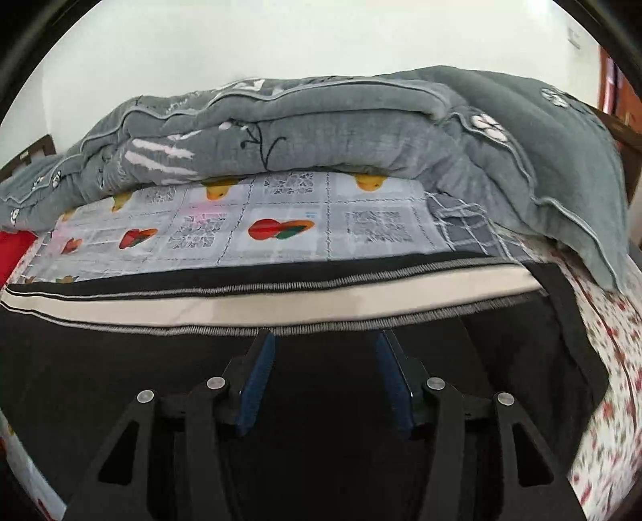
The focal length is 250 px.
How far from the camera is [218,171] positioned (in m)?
0.343

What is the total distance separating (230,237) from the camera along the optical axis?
0.297 meters

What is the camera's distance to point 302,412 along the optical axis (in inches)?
5.40

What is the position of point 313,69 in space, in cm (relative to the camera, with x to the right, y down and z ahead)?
(-3.2, -51.7, 47.3)

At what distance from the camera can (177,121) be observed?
0.316 m

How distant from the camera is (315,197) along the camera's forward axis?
0.351 meters

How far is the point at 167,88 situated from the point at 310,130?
0.591 m

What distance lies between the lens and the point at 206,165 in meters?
0.329

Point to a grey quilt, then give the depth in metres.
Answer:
(321, 128), 0.303 metres

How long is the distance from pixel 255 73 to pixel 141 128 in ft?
1.112

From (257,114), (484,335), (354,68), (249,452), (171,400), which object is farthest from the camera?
(354,68)

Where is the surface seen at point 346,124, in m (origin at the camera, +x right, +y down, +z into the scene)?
(0.029, -0.204, 0.298)

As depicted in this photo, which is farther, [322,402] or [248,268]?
[248,268]

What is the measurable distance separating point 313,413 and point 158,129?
19.44 inches

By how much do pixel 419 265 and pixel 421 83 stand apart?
13.43 inches

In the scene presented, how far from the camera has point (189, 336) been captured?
0.177 m

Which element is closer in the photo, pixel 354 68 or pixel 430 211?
pixel 430 211

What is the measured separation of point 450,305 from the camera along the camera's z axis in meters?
0.172
